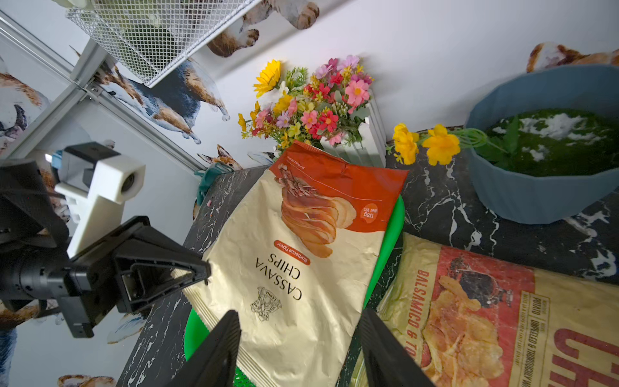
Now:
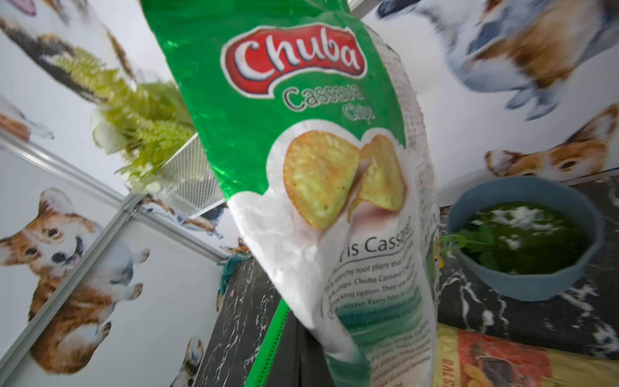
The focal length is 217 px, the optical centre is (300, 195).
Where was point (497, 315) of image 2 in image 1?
[487, 236]
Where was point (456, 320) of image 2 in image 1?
[440, 238]
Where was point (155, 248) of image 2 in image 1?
[120, 140]
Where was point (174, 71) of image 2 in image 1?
moved
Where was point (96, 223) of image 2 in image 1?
[42, 95]
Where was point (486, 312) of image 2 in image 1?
[475, 233]
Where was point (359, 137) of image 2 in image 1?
out of view
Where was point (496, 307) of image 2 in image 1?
[488, 229]
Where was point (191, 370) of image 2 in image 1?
hidden
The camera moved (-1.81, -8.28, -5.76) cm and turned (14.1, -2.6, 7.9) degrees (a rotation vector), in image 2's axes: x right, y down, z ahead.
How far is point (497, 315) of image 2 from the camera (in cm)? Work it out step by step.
Match in image 1: (487, 236)
Lens distortion: small, but non-square pixels can throw off triangulation
Estimated depth ≈ 32.4 cm
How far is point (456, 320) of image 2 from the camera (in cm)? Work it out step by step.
Match in image 1: (440, 238)
Lens distortion: small, but non-square pixels can throw off triangulation
Estimated depth ≈ 35.2 cm
